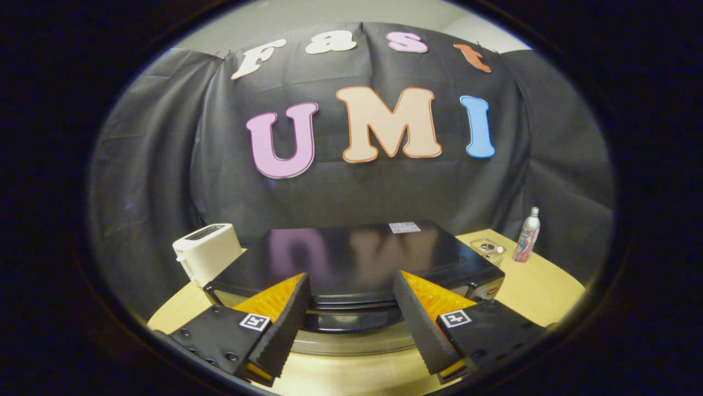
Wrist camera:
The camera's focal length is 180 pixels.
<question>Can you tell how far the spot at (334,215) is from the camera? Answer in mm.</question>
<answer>The depth is 633 mm.</answer>
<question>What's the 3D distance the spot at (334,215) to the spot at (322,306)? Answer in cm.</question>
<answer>approx 50 cm</answer>
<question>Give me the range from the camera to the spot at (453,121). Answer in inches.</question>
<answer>About 21 in.</answer>
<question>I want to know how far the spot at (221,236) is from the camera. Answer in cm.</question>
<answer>That's 39 cm.</answer>
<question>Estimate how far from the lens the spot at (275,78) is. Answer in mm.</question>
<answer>I'd say 494 mm.</answer>
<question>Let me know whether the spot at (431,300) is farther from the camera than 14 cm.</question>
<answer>nope</answer>
